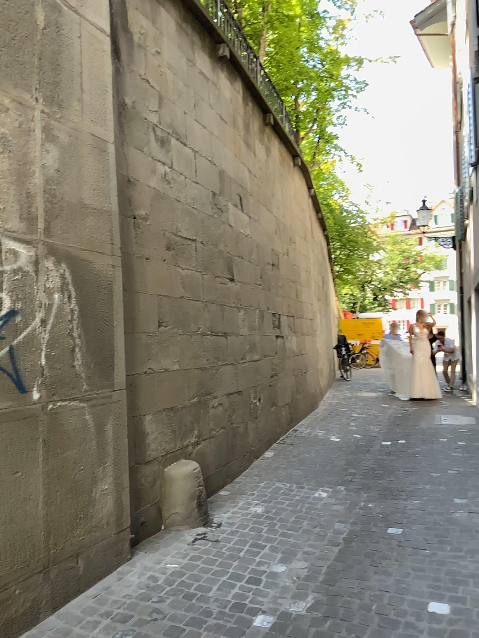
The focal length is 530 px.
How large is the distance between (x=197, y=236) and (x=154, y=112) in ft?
3.71

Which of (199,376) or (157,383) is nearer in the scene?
(157,383)

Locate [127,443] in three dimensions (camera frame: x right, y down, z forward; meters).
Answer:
(-0.78, 0.87, 3.68)

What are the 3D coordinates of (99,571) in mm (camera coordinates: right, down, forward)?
(-858, 1549, 3252)

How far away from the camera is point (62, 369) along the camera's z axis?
306cm

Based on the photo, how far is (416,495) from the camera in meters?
4.51

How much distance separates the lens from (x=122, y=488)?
3.55 metres

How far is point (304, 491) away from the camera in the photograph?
478cm

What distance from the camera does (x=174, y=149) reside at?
15.2ft

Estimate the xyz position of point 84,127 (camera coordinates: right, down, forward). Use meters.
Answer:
(-0.97, -1.19, 3.33)

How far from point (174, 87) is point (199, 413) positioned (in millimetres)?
2917

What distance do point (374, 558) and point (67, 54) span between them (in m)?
3.67

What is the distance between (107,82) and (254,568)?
331 cm

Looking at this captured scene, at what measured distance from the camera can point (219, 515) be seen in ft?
14.0

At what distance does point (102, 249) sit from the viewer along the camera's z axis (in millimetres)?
3432

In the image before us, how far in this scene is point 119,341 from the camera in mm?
3512

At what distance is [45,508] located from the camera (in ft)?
9.48

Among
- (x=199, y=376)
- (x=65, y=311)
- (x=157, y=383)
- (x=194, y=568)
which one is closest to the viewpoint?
(x=65, y=311)

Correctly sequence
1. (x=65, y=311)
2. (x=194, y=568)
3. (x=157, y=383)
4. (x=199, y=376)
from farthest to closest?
1. (x=199, y=376)
2. (x=157, y=383)
3. (x=194, y=568)
4. (x=65, y=311)

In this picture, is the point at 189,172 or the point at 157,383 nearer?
the point at 157,383

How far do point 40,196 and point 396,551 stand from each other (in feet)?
10.2

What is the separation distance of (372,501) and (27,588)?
277 centimetres
